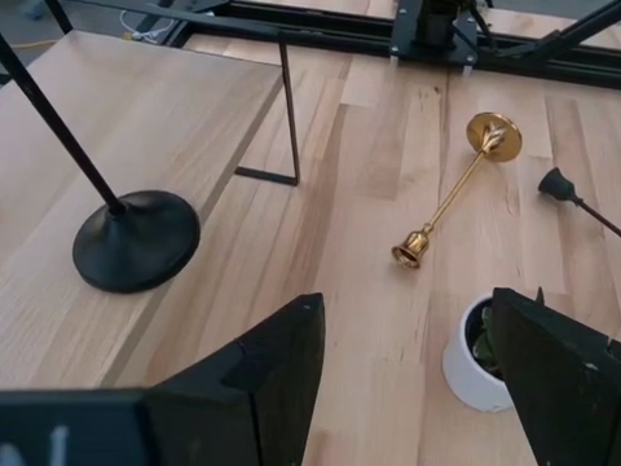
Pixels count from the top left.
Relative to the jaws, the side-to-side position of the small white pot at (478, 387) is 6.7 cm to the right.
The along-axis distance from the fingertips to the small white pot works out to 15.6 cm.
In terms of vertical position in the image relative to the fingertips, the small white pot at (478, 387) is further down.
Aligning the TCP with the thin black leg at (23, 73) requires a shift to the left.
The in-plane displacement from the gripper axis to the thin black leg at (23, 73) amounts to 13.9 cm to the left and 6.0 cm up.
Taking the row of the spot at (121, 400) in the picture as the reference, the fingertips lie above it.
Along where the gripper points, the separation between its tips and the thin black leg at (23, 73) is 6.6 cm.
